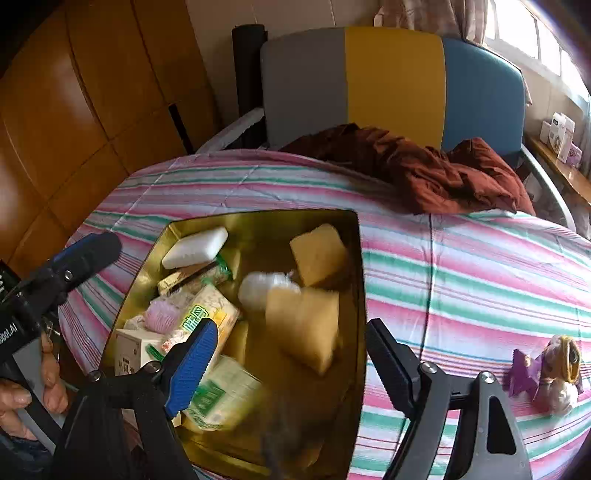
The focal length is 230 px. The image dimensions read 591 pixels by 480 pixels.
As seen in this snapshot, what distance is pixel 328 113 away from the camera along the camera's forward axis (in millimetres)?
767

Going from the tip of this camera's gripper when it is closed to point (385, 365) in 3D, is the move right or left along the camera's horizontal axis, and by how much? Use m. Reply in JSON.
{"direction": "right", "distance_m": 0.039}

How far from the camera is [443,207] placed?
27.6cm

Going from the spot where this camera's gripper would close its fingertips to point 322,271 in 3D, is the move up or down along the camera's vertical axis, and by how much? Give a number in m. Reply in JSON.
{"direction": "up", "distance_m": 0.023}

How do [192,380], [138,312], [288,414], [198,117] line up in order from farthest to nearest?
[198,117] > [138,312] > [288,414] > [192,380]

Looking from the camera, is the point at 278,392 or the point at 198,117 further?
the point at 198,117

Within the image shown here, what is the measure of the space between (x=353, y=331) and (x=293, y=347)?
64 millimetres

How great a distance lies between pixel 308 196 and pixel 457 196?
258 mm

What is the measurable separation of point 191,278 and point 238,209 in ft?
0.515

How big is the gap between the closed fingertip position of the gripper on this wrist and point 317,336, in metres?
0.072

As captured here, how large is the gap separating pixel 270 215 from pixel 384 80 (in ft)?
2.490

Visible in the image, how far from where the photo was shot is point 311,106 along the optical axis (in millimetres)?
774

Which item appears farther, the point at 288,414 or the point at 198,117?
the point at 198,117

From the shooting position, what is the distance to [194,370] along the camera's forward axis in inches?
3.14

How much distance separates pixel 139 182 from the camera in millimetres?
604

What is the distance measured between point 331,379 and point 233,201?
1.103ft

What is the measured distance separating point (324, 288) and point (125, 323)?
245 millimetres

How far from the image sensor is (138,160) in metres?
0.830

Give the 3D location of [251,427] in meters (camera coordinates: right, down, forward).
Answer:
(-0.037, 0.166, 0.175)

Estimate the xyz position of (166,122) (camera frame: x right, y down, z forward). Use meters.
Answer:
(-0.645, -0.712, 0.899)

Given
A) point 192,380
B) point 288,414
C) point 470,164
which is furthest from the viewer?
point 470,164

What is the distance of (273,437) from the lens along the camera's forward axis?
0.166 meters

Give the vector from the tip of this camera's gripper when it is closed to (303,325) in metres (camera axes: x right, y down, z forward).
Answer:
(0.011, 0.024, 0.069)

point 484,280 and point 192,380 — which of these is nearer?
point 192,380

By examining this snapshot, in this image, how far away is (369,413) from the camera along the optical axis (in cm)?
16.4

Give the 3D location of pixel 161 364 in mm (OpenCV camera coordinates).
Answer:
(-48, 40, 69)

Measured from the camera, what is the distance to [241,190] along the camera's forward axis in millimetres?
420
